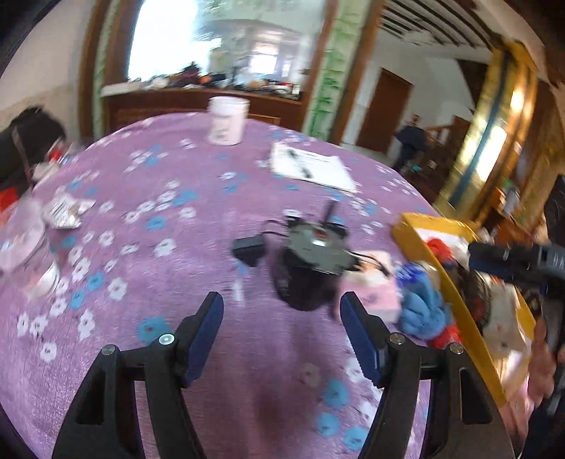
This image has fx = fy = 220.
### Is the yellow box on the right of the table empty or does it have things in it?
it has things in it

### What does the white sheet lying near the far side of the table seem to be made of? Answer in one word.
paper

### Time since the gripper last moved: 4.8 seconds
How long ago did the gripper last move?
4.8 seconds

### How far do you reckon the pink packet at (370, 295) is from the point at (385, 232)? Measure in cm.
19.3

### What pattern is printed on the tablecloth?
white and blue flowers

### What's the depth to the pink packet at (370, 295)? Measure in cm.
16.0

